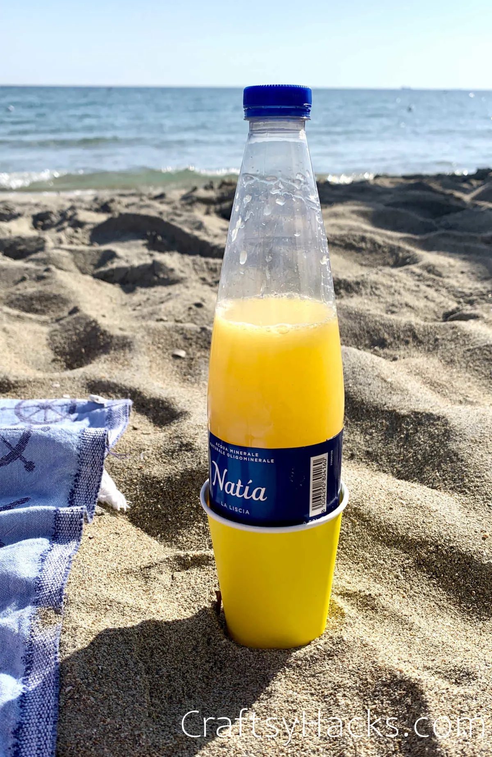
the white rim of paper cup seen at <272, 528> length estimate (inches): 3.1
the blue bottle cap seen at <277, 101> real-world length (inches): 1.5
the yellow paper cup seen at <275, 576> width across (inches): 2.8
